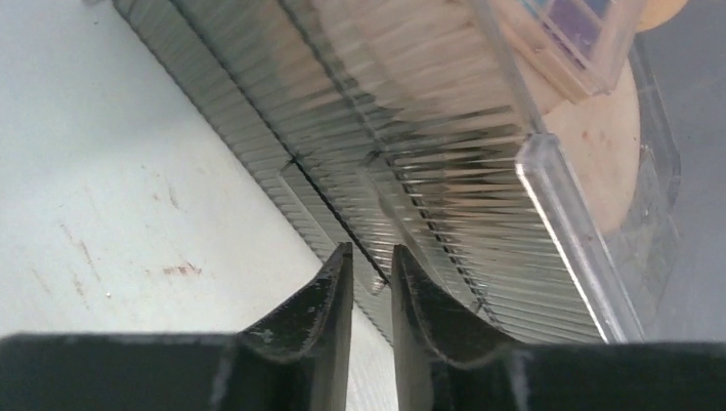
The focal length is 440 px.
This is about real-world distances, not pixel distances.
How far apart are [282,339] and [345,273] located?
0.046 metres

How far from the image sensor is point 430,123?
0.108 metres

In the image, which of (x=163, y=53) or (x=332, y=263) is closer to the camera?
(x=332, y=263)

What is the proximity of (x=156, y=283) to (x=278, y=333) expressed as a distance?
0.138m

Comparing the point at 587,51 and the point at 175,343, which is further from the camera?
the point at 587,51

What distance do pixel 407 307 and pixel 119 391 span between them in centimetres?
6.8

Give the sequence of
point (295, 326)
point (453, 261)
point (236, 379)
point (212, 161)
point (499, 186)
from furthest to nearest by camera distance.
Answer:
point (212, 161)
point (453, 261)
point (499, 186)
point (295, 326)
point (236, 379)

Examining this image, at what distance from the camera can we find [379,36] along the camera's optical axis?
0.327ft

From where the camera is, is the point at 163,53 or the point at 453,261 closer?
the point at 453,261

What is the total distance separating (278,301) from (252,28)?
0.141 m

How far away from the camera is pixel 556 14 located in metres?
0.114

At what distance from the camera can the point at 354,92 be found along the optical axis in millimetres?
118

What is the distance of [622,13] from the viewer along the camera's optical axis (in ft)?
0.430

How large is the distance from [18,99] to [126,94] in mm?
36

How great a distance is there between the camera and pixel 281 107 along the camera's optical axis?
0.482 ft

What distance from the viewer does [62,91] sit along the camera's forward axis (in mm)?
172

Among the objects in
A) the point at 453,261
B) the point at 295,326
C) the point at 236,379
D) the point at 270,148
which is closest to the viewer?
the point at 236,379

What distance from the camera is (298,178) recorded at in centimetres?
17.5

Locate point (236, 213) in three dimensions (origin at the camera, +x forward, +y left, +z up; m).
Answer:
(0.212, 0.060, -0.004)

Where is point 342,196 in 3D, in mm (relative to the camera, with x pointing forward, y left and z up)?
(160, 7, 3)

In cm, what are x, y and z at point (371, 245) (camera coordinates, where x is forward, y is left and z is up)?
(17.2, -0.3, -1.5)

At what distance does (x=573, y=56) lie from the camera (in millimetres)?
117

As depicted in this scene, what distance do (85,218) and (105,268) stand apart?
0.021 metres
